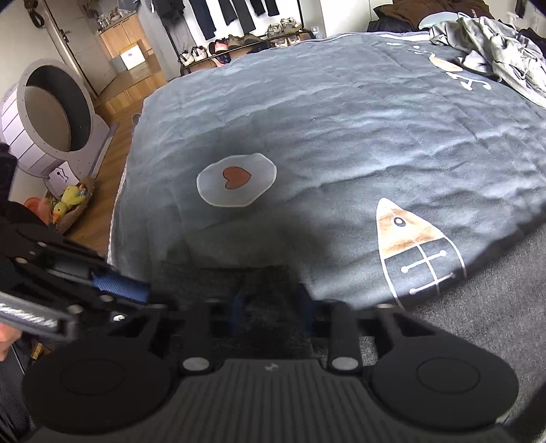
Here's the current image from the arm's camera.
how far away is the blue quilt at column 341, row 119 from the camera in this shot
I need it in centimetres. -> About 27.3 cm
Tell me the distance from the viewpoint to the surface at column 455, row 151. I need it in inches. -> About 8.5 in
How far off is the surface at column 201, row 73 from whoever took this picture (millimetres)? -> About 453 mm
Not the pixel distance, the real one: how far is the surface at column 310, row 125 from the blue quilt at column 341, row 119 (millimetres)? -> About 39 mm
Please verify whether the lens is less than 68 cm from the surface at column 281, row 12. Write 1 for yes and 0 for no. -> 0
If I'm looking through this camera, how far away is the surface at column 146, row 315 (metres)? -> About 0.078 m
